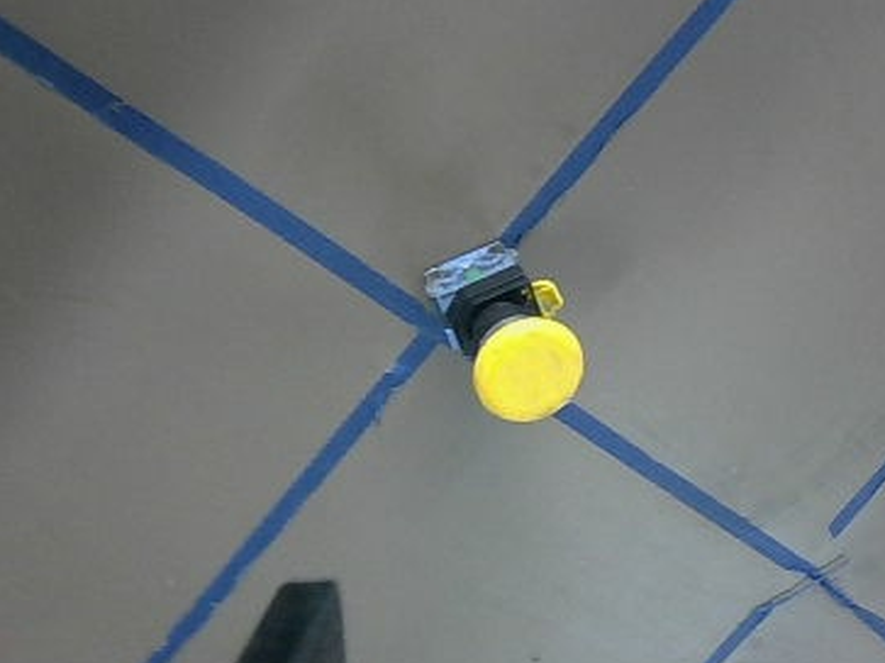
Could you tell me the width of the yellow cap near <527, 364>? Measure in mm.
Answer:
37
